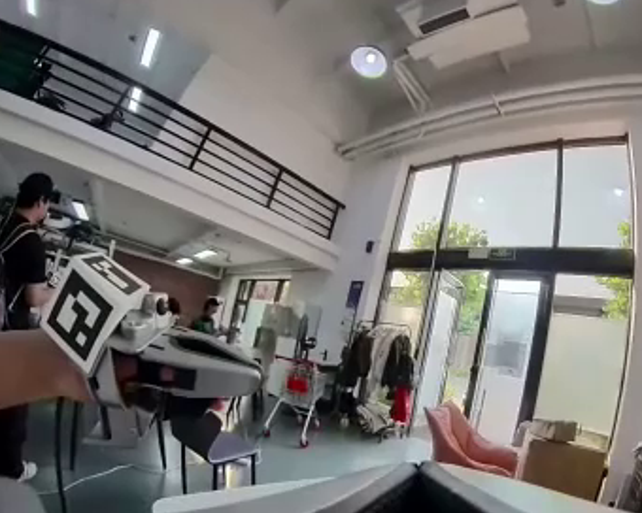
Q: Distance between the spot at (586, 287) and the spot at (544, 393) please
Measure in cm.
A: about 130.1 centimetres
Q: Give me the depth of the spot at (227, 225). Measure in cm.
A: about 423.1 centimetres
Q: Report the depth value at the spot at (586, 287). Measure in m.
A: about 2.212 metres
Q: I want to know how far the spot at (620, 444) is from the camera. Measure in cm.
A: about 121.2 centimetres
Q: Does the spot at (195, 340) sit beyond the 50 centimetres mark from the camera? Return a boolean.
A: false
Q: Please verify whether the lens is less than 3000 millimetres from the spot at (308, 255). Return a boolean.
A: false
